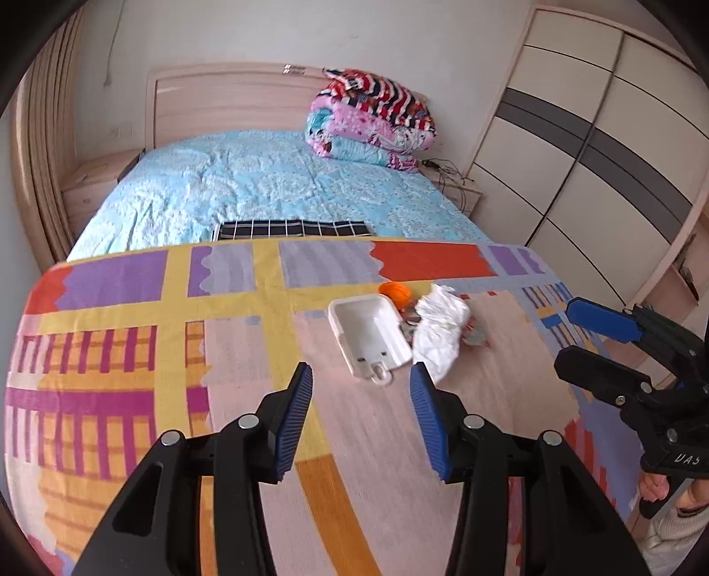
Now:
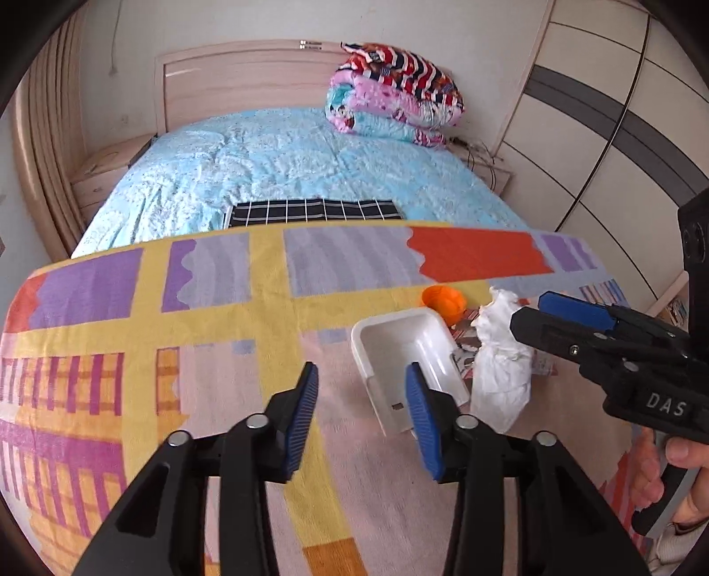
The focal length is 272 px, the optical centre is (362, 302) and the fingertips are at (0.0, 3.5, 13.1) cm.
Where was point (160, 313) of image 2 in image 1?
[186, 297]
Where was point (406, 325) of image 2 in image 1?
[366, 305]
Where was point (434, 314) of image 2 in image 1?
[386, 299]
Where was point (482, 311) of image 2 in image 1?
[422, 298]
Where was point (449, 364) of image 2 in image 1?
[397, 332]
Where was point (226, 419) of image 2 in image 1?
[241, 369]
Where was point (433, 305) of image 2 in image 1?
[386, 293]
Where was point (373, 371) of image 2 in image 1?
[344, 332]
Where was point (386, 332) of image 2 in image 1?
[352, 309]
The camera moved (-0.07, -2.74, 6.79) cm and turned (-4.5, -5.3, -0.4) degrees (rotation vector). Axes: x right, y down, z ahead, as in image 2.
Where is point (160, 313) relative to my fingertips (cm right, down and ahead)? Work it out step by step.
Same point in image 1: (186, 297)
Lens distortion: too large to triangulate
Depth by eye: about 13.6 cm
Right of the camera: about -12.7 cm
Down from the camera: about 0.7 cm
From the fingertips = (right, down, depth) - fingertips = (-12.7, 0.7, 13.6) - (0.0, 3.5, 13.1) = (-12.7, -2.8, 0.5) cm
If I closed now, would that point be between the fingertips? no
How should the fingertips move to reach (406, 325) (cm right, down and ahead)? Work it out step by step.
Same point in image 1: (366, 305)
Lens distortion: small
Without the rotation = (366, 305) rotated by (4.5, 5.3, 0.4) degrees = (391, 284)
Disparity in y = 284 - 325 = -41 px
Pixels from centre = 284 - 302 = -18 px
Depth = (focal length * move down - pixels from centre * move ahead) / disparity = (272 * (-2.74) - (-18) * 6.79) / (-41) = (-745.28 - (-122.22)) / (-41) = -623.06 / (-41) = 15.2 cm
Right of the camera = (x - centre x) * depth / focal length = (406 - 362) * 15.2 / 272 = 2.5 cm
Down from the camera = (y - centre y) * depth / focal length = (325 - 302) * 15.2 / 272 = 1.3 cm
From the fingertips = (right, down, depth) - fingertips = (2.5, 1.3, 15.2) - (0.0, 3.5, 13.1) = (2.5, -2.2, 2.1) cm
If I closed now, would that point be between the fingertips? no
